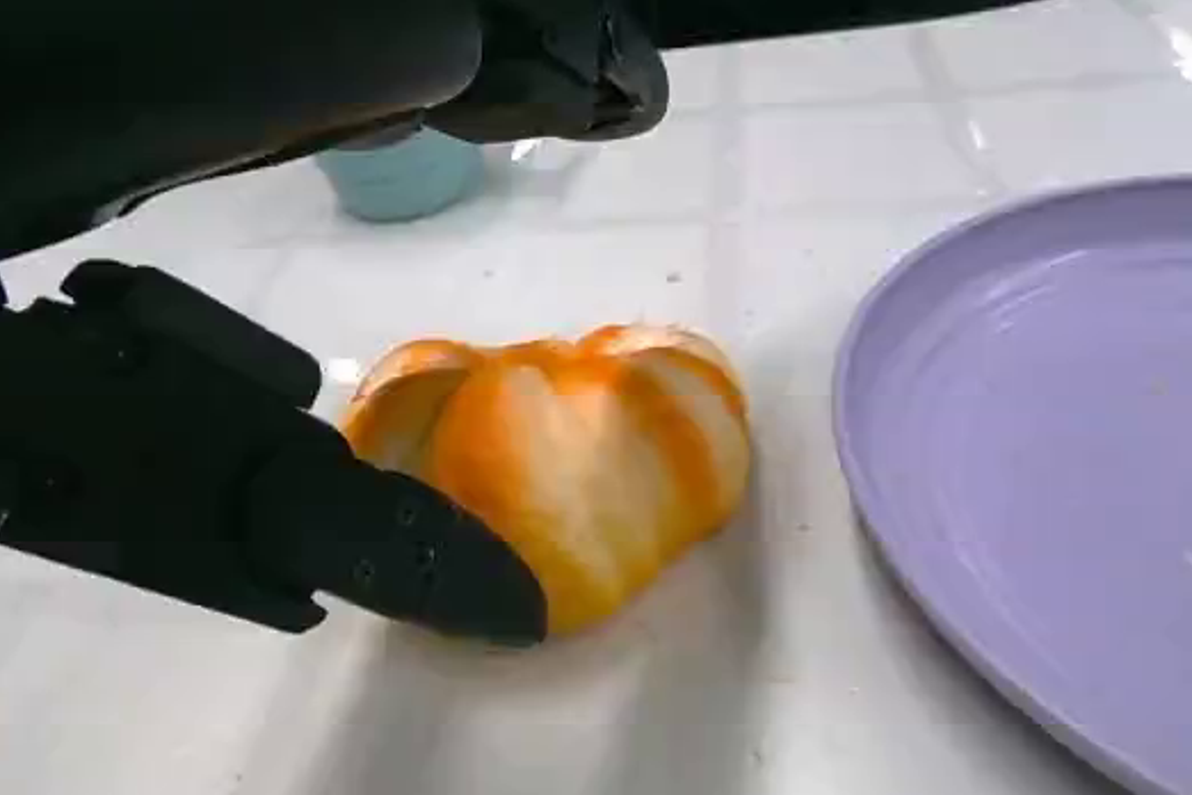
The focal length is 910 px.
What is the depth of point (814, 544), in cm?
21.0
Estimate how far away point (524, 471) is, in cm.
18.4
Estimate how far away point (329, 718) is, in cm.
19.9
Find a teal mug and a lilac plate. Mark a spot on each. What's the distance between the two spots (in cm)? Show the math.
Teal mug: pixel (405, 174), depth ≈ 37.4 cm
Lilac plate: pixel (1056, 460), depth ≈ 20.6 cm
Offset across the image ≈ 19.2 cm
Depth offset = 37.4 − 20.6 = 16.8 cm
Straight-line distance = √(offset across the image² + depth offset²) = √(19.2² + 16.8²) = 25.5 cm
